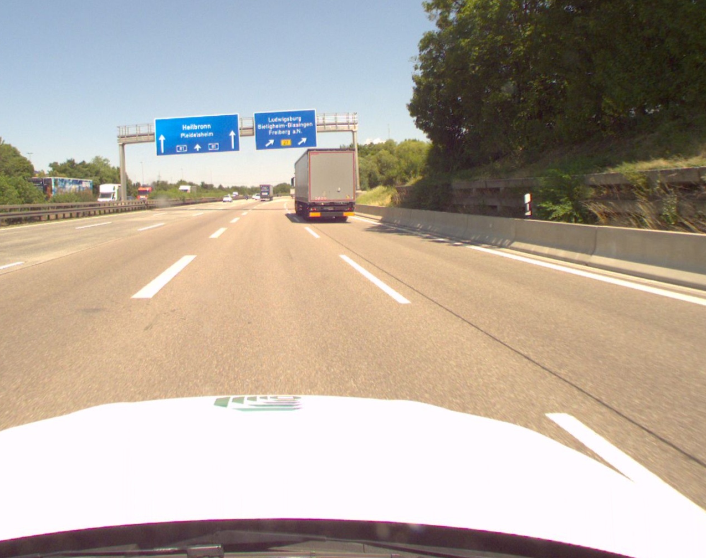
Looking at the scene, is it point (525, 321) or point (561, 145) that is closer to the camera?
point (525, 321)

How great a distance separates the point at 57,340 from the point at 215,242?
39.7ft

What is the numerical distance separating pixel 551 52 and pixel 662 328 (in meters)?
13.8

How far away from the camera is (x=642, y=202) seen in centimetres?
1253

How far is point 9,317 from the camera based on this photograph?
6.42 meters

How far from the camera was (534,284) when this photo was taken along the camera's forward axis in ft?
32.1

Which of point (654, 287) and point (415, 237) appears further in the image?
point (415, 237)

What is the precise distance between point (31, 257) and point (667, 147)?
15411 mm

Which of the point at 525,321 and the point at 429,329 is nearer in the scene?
the point at 429,329

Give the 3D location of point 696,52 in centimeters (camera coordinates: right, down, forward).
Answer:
(770, -522, 1344)

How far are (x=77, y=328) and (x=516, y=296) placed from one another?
6129mm

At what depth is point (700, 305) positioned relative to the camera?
8217mm

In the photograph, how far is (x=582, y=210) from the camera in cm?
1458

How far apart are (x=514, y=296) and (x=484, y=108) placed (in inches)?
595

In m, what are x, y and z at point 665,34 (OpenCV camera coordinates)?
(7.29, -5.85, 13.77)

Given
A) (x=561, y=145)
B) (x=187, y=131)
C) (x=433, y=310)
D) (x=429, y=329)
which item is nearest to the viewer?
(x=429, y=329)

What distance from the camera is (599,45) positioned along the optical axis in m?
15.9

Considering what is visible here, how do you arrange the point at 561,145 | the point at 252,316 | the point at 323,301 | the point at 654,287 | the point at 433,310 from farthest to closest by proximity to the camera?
the point at 561,145 → the point at 654,287 → the point at 323,301 → the point at 433,310 → the point at 252,316

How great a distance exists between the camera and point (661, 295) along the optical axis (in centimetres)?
893

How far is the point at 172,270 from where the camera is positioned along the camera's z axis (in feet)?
35.6

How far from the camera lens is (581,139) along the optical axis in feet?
60.5

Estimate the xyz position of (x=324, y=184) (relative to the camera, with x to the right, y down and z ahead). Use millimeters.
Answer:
(-1655, -4847, 27703)

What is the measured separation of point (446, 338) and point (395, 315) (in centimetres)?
110
